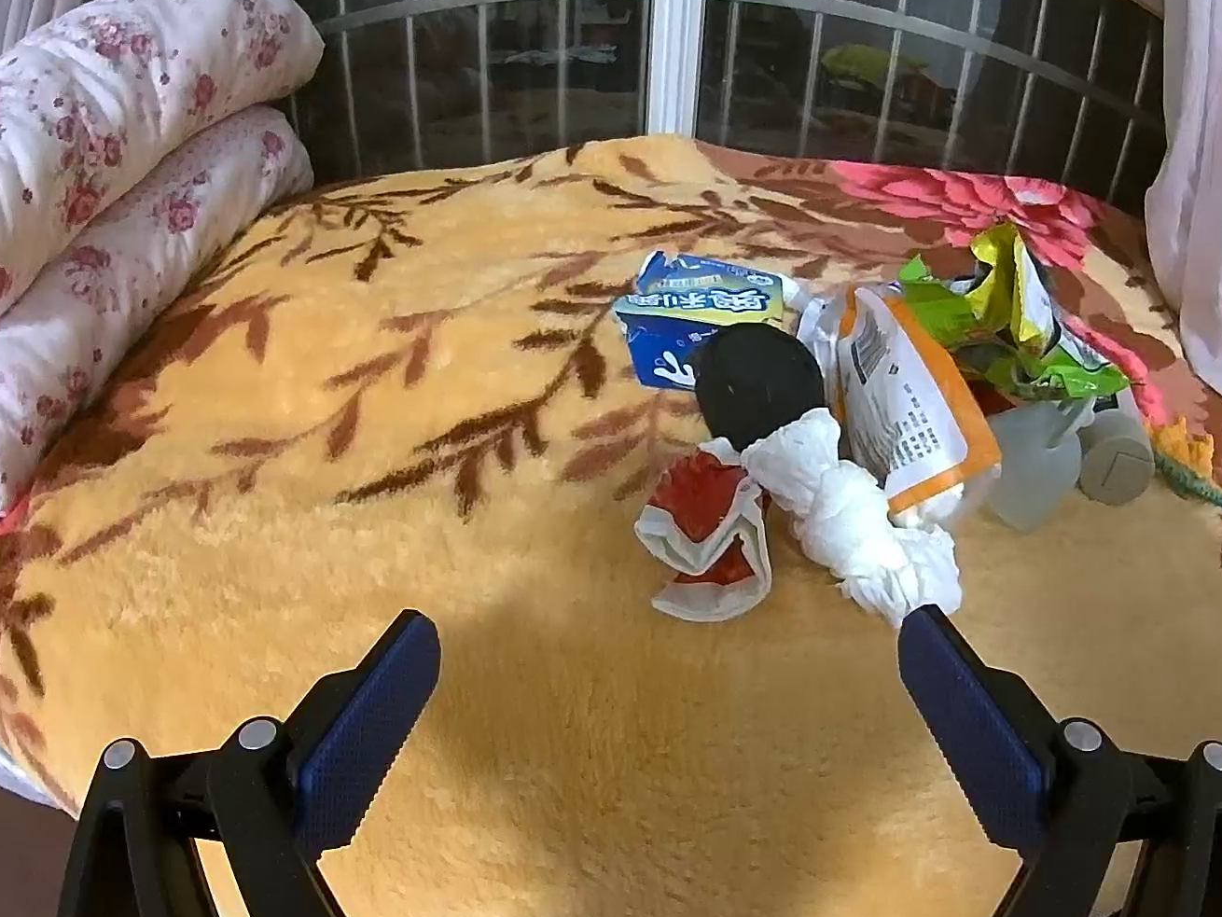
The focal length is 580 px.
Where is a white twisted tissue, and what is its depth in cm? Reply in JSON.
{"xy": [893, 570], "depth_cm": 17.5}
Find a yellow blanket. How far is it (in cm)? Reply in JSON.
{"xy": [629, 818], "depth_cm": 13.3}
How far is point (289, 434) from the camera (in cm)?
25.7
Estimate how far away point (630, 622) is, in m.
0.183
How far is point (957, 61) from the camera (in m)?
0.576
